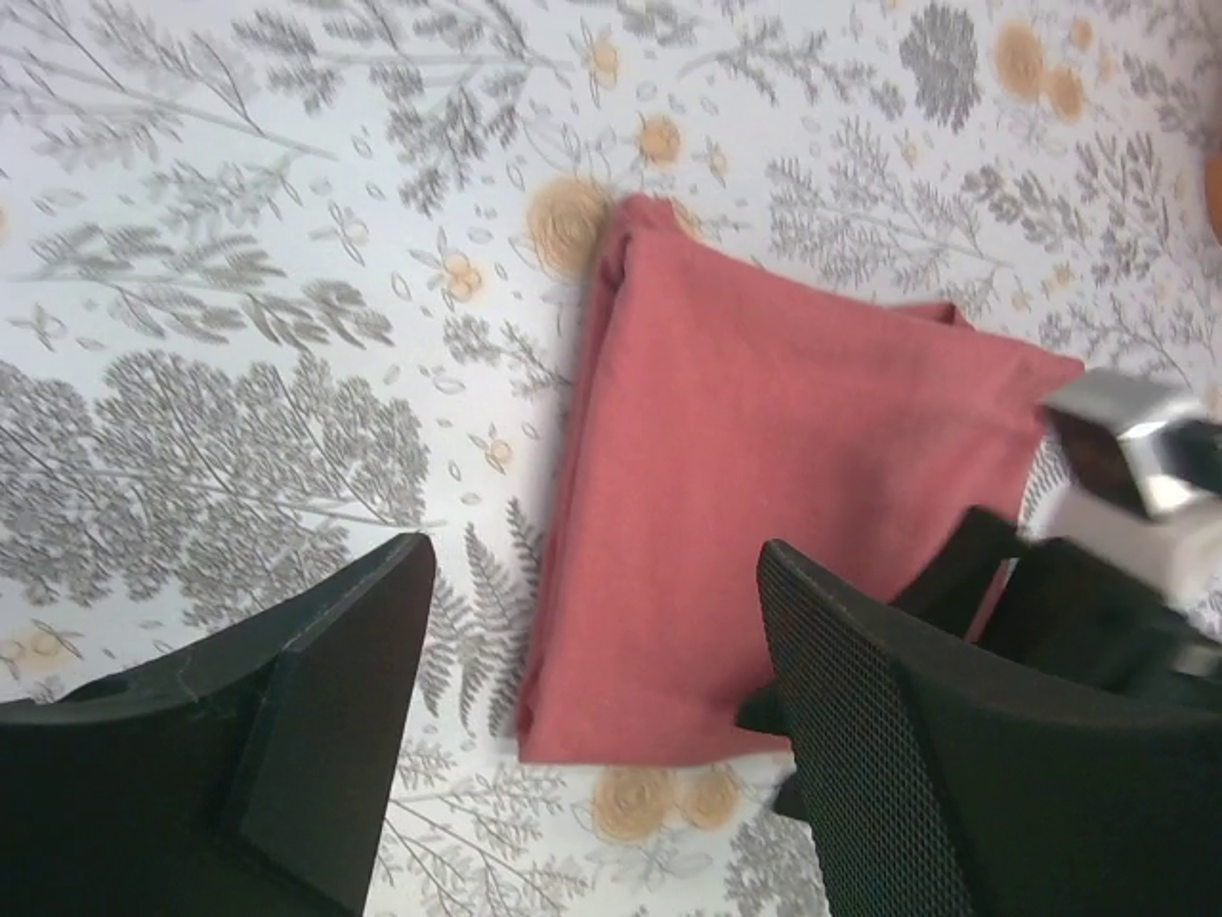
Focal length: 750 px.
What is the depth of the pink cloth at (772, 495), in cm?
31.2
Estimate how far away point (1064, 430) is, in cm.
25.4
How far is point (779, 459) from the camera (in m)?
0.322
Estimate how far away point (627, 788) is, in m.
0.317
